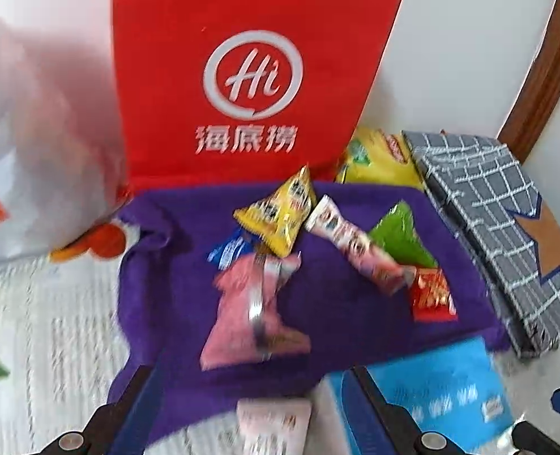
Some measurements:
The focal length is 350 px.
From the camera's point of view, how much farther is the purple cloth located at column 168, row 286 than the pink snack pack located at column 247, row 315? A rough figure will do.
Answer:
0.05m
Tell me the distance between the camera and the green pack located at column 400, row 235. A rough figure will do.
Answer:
0.33m
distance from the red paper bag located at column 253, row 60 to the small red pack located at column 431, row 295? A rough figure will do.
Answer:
0.27m
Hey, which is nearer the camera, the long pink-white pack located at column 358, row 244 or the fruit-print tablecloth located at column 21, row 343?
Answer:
the fruit-print tablecloth
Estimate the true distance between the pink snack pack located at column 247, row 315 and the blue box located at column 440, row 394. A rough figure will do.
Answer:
0.15m
